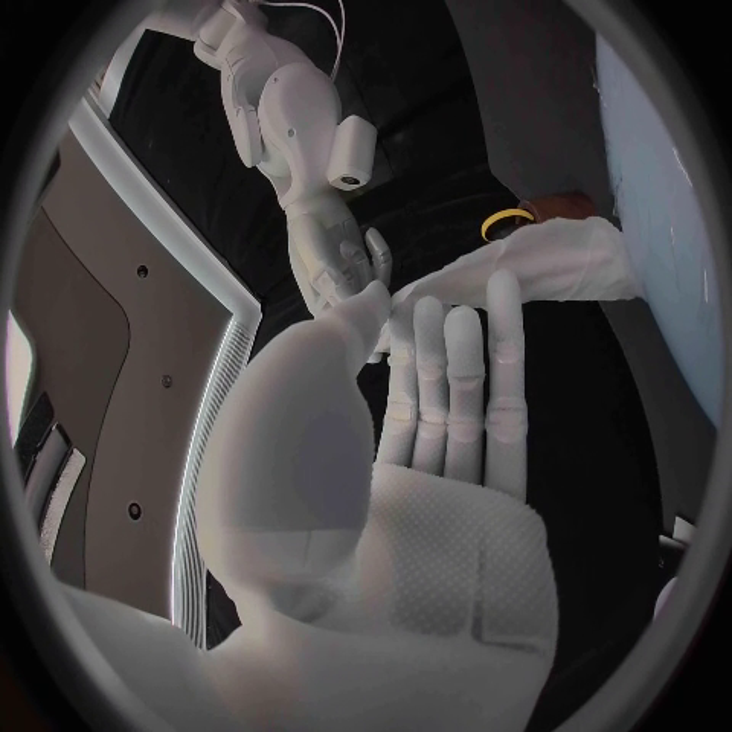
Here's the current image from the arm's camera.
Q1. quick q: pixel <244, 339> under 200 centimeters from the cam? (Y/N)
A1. Y

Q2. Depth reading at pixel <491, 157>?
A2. It's 37.2 centimeters away.

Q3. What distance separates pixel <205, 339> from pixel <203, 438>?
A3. Best guess: 52.5 centimeters.

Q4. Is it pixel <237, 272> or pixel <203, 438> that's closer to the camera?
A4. Pixel <203, 438>.

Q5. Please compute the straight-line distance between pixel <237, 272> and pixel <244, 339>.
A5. That's roughly 42.3 centimeters.

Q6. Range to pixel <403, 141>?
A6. Roughly 73.9 centimeters.

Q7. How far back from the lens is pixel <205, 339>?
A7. Around 113.8 centimeters.

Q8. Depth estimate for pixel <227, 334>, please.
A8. I'd say 128.3 centimeters.

